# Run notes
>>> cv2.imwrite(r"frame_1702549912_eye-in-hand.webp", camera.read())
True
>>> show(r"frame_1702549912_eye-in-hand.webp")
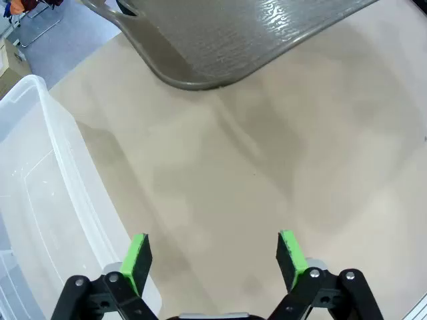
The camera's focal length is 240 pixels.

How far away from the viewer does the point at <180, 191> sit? 0.267 meters
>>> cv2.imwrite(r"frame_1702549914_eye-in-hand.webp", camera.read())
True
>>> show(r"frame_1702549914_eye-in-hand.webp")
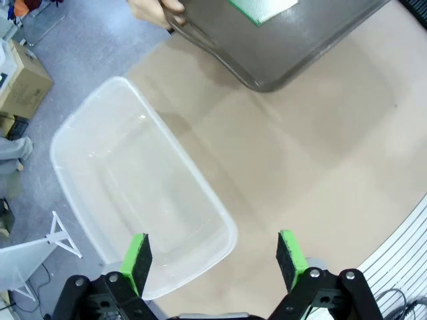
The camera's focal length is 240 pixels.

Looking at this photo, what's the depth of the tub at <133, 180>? 0.443 meters
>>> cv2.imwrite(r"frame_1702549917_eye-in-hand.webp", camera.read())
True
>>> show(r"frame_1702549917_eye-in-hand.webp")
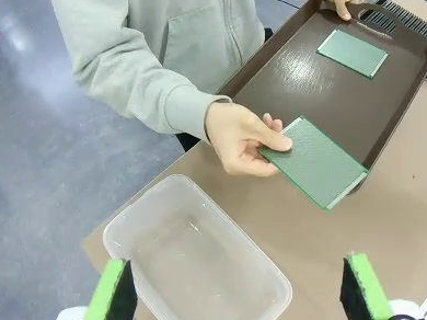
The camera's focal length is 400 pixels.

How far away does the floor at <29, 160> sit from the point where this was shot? 1.956 meters
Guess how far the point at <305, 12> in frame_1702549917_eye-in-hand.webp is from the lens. 0.815 meters
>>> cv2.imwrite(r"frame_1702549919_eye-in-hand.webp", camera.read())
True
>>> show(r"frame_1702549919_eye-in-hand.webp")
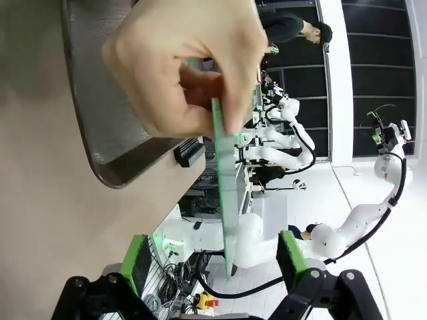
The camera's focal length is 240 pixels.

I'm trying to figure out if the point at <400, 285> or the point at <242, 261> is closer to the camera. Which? the point at <242, 261>
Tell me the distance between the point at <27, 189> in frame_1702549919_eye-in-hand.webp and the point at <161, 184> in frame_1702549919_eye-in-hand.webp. 0.433 meters
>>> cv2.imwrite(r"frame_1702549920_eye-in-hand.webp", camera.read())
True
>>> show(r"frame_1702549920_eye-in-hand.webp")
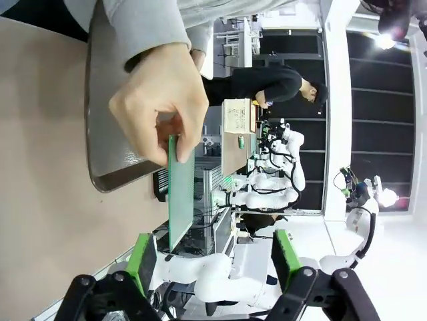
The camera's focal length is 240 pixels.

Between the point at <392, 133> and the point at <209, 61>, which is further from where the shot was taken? the point at <392, 133>
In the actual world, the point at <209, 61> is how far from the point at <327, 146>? 5.025 meters
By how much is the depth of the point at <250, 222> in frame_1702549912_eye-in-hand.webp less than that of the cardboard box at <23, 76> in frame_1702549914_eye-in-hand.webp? 1.000 meters
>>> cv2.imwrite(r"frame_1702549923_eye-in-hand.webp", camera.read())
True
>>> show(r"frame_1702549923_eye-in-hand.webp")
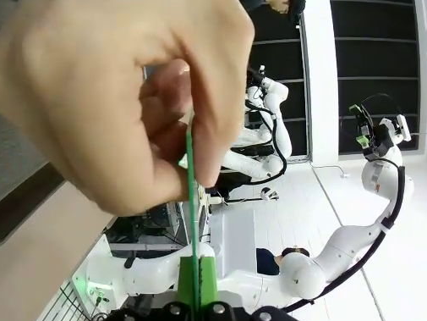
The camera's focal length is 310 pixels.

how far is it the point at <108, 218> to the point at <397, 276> 3.519 meters
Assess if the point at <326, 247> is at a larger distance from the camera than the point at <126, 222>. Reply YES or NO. NO
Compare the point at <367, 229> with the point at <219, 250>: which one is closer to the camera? the point at <367, 229>
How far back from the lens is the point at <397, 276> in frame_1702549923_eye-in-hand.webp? 2.982 meters
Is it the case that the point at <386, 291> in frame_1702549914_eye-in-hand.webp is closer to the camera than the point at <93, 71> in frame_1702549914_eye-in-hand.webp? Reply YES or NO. YES
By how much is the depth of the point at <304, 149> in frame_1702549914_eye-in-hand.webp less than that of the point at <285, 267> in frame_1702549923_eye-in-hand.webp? 0.445 meters
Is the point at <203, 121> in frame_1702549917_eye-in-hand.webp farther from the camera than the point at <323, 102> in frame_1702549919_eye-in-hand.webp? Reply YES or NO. NO
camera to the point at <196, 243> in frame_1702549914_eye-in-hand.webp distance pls 0.416 meters
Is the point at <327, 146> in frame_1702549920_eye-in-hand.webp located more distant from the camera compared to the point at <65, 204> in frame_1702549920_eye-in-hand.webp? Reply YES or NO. YES
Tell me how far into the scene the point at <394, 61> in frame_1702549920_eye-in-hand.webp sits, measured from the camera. 4.608 meters
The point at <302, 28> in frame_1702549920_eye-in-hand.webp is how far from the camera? 5.243 meters
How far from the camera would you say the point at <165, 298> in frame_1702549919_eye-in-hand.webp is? 0.888 meters
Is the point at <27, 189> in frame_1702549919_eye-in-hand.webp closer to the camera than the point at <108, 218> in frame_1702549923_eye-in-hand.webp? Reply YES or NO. YES
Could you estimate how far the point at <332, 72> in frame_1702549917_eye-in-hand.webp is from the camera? 0.745 meters
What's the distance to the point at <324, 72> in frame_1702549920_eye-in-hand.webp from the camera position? 5.375 meters
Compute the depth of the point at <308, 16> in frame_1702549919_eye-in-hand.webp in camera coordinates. 4.810 meters
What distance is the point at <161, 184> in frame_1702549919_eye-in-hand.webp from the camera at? 0.698 meters
